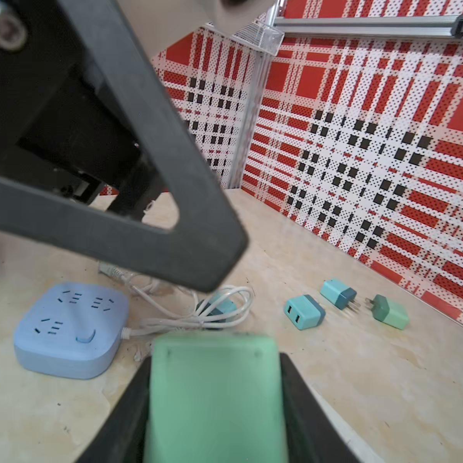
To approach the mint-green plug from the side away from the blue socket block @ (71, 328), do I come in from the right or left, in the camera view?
Right.
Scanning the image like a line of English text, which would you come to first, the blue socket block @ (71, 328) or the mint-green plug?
The blue socket block.
